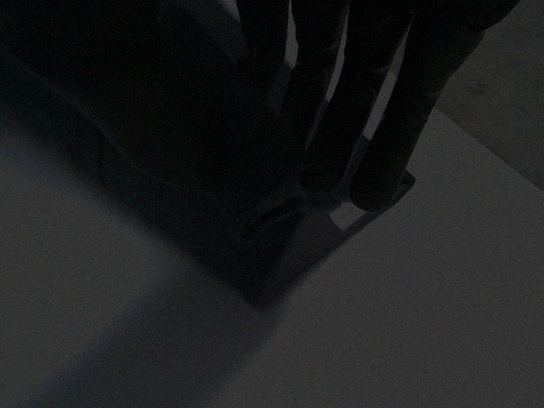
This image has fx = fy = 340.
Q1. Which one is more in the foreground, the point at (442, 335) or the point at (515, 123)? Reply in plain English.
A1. Should be the point at (442, 335).

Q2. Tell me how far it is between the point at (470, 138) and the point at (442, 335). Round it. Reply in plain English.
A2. They're about 51 cm apart.

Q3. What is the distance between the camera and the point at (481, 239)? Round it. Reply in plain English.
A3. Its depth is about 38 cm.

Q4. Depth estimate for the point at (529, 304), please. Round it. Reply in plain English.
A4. The camera is 34 cm from the point at (529, 304).

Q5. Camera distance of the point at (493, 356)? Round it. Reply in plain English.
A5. 27 cm, roughly.

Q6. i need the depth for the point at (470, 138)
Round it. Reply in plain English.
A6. Maybe 64 cm.

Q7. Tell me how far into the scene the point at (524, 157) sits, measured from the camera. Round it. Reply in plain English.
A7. The camera is 61 cm from the point at (524, 157).

